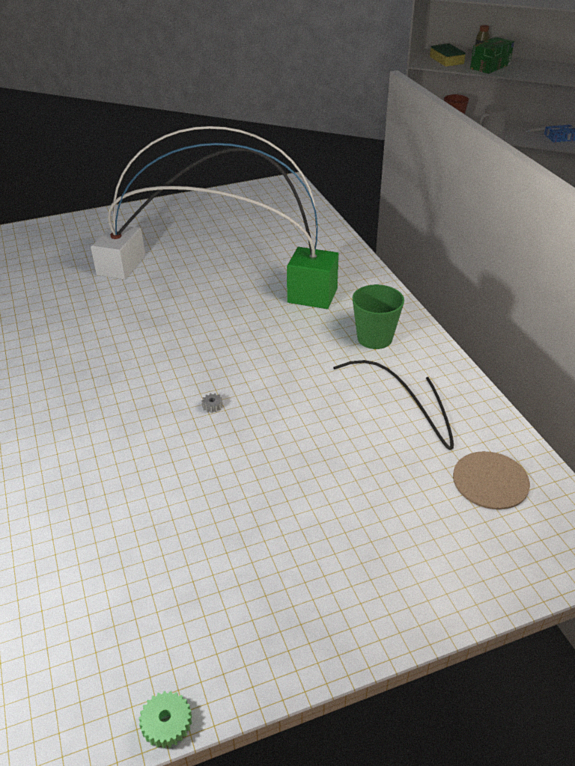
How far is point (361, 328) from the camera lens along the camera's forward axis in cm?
120.7

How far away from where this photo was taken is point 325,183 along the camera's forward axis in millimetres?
3197

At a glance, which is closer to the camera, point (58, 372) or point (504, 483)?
point (504, 483)

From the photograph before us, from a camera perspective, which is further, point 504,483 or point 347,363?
point 347,363

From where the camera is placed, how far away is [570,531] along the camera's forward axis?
93.9 cm

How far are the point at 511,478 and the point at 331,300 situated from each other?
48.4 centimetres

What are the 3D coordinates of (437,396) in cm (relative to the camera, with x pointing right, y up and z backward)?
(23.1, -2.0, -113.0)

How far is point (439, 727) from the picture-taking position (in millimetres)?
1420

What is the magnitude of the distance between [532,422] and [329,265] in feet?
1.803

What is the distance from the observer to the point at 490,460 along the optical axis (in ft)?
3.375

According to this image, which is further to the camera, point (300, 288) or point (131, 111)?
point (131, 111)

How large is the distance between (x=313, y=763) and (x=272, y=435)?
2.313ft

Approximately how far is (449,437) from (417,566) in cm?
23.1

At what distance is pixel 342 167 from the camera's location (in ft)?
10.893

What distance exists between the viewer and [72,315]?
1312 millimetres

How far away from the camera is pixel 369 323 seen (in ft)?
3.889

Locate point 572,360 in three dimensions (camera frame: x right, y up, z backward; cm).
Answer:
(51.2, 4.0, -131.6)

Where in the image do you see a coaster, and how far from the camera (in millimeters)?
(491, 480), 1000 millimeters
